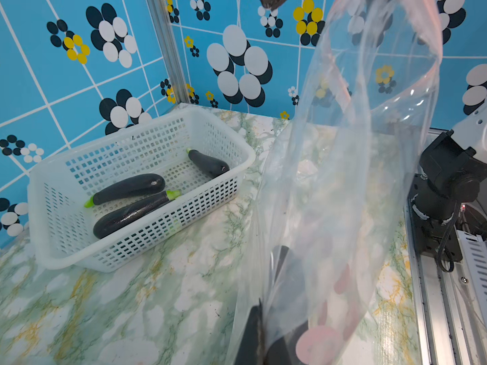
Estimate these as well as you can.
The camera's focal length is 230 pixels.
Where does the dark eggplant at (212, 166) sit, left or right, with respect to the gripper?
left
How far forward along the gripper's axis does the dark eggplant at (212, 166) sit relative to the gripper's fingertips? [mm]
406 mm
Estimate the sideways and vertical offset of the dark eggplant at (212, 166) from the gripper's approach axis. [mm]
left: 100 mm, down: 92 mm
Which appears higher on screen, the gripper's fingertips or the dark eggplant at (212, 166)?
the dark eggplant at (212, 166)
